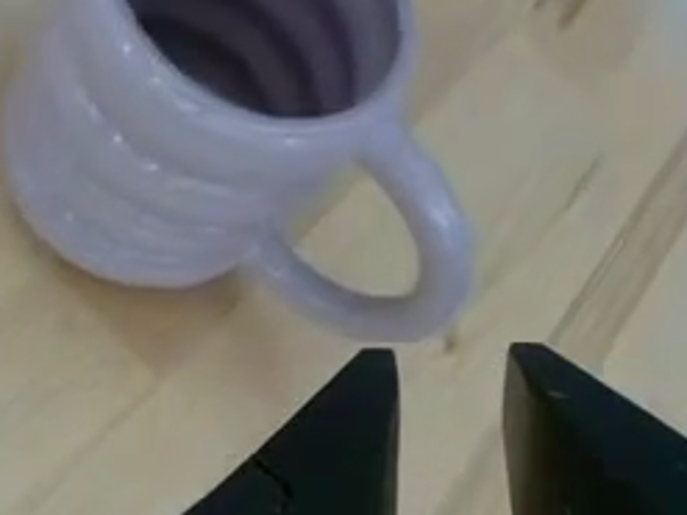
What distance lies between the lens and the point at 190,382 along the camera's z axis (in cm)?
27.8

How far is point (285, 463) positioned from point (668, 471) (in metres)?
0.030

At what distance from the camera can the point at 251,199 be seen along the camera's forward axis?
22.4 cm

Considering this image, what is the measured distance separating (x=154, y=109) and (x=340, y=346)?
13.3 cm

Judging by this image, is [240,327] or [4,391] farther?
[240,327]

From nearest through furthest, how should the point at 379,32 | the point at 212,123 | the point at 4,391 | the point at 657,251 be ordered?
the point at 212,123 < the point at 379,32 < the point at 4,391 < the point at 657,251

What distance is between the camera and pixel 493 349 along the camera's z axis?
0.340 metres

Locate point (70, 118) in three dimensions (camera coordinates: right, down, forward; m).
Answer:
(-0.066, -0.034, 0.217)

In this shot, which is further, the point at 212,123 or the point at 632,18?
the point at 632,18

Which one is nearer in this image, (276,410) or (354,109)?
(354,109)

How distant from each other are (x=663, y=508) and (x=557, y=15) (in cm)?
38.5

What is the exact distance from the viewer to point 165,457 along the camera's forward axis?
0.878 feet

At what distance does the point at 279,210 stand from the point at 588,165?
0.205m

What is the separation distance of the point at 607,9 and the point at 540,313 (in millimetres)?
174

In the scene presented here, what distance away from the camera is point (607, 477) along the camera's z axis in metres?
0.070

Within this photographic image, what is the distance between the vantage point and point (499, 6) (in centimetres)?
40.1

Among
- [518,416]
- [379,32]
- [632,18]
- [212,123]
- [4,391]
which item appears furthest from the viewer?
[632,18]

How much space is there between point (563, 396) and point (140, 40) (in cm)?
13.5

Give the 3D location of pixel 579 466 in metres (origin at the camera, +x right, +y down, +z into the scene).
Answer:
(0.019, 0.017, 0.072)

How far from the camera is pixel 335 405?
0.282 ft

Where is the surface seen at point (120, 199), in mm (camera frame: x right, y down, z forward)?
(-57, -15, 230)

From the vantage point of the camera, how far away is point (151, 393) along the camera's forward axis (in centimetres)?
27.2

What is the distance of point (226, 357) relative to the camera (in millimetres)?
286
